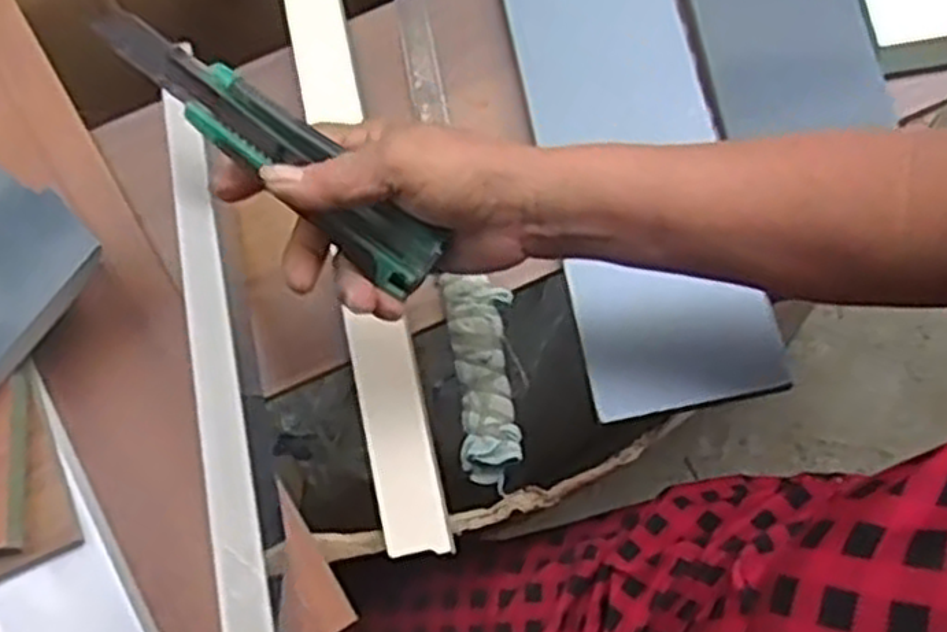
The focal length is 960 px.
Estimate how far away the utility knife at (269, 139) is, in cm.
41.3
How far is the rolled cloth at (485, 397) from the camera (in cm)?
53.4
